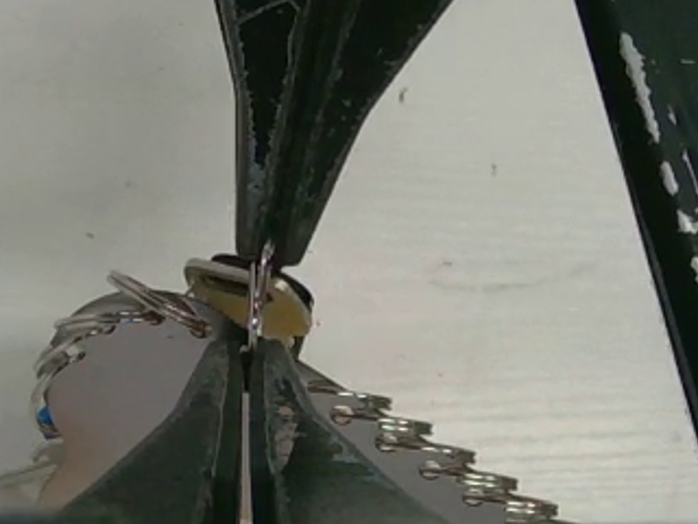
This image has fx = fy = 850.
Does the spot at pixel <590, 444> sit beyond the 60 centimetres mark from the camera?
No.
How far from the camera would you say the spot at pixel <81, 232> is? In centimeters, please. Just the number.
24
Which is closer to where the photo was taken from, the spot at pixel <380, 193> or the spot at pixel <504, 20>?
spot at pixel <380, 193>
